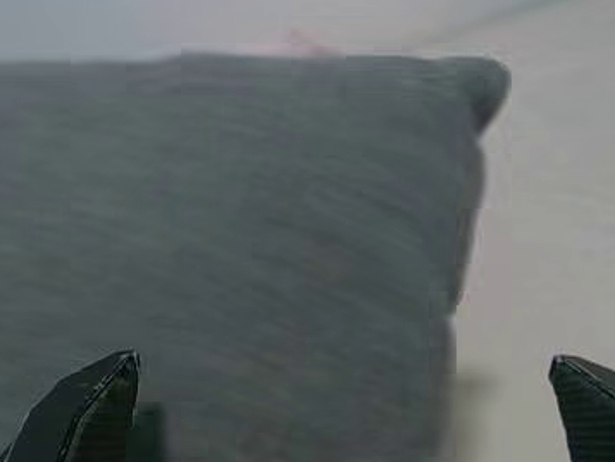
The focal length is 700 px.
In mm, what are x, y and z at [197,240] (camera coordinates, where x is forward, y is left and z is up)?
(145, 23, -2)

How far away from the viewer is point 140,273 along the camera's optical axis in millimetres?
135

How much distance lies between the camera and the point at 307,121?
18.5cm

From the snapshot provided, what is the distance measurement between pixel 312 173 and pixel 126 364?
0.082 m

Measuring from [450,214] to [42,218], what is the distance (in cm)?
10.6

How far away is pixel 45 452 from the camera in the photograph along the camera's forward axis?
7.8 cm

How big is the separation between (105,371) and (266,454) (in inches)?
1.41

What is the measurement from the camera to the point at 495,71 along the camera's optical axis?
0.238m

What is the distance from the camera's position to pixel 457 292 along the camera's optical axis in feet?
0.622

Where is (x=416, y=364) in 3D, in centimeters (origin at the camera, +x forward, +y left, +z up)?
(15.1, -2.4, -2.9)

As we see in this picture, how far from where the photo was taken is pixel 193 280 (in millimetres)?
136

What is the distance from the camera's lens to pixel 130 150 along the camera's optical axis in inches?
6.49

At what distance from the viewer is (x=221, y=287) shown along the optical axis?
13.6cm

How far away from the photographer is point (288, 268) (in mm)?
146

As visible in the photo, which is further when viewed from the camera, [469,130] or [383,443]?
[469,130]

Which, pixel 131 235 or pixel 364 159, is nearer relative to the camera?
pixel 131 235

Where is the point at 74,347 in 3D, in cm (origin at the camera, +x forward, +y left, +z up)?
(12.0, 4.1, -2.0)

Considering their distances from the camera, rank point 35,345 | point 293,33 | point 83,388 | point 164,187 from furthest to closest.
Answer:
point 293,33 > point 164,187 > point 35,345 > point 83,388

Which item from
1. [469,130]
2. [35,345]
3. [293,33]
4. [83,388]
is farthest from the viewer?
[293,33]

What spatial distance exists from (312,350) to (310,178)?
48 mm

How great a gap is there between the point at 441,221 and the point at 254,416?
0.287 feet

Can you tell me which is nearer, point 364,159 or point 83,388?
point 83,388

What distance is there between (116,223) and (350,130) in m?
0.071
